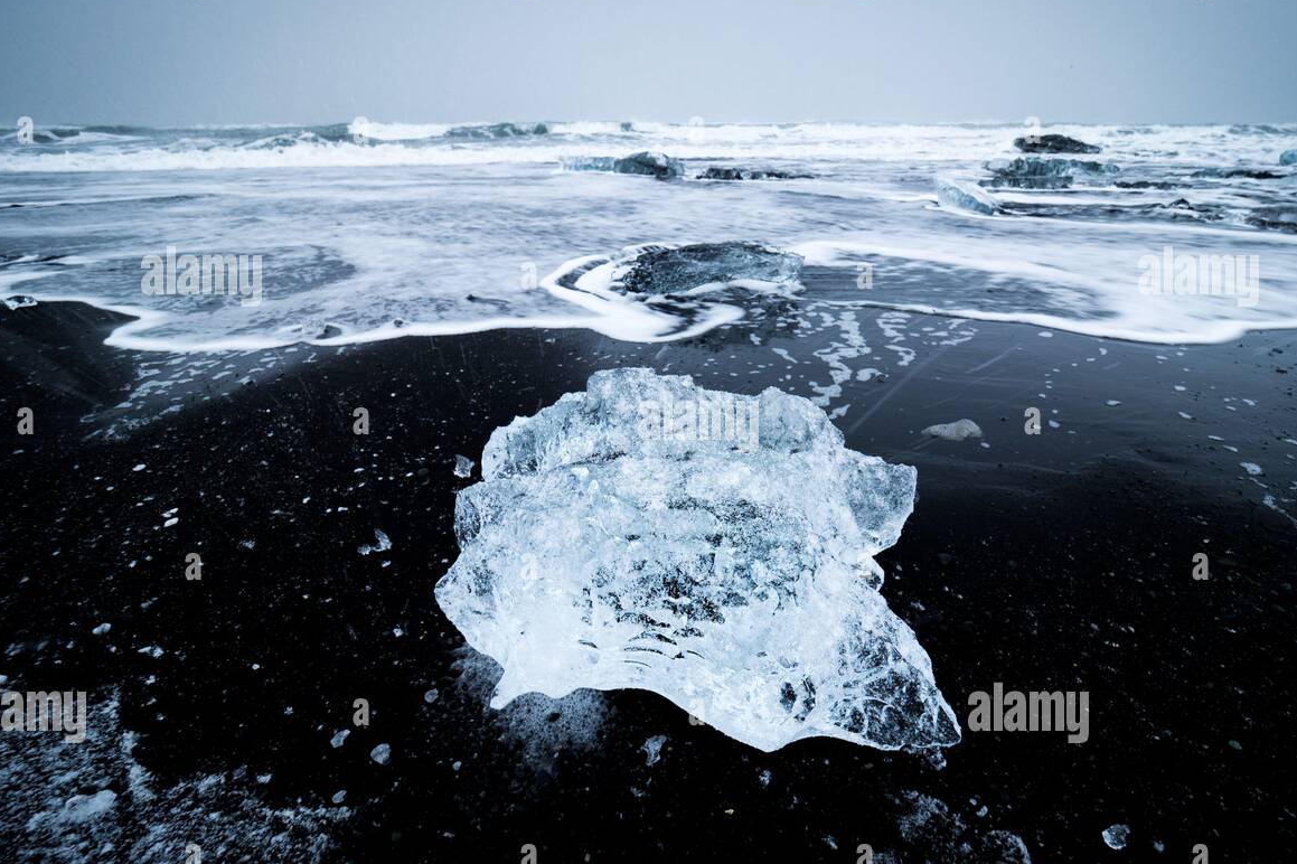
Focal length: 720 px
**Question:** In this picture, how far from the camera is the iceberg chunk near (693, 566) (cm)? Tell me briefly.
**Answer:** It's about 92.0 cm away.

